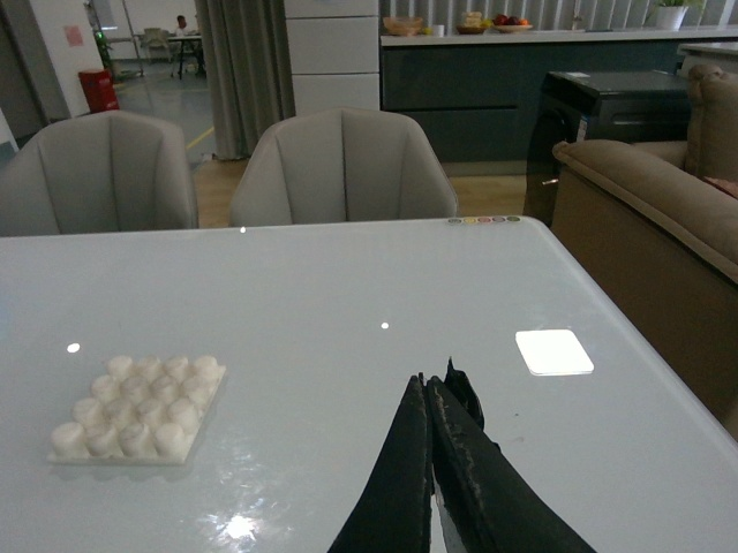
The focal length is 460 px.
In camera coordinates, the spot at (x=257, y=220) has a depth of 0.934 m.
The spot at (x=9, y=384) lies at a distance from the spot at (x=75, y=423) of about 0.169 m.
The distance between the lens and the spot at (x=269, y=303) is 0.664 m.
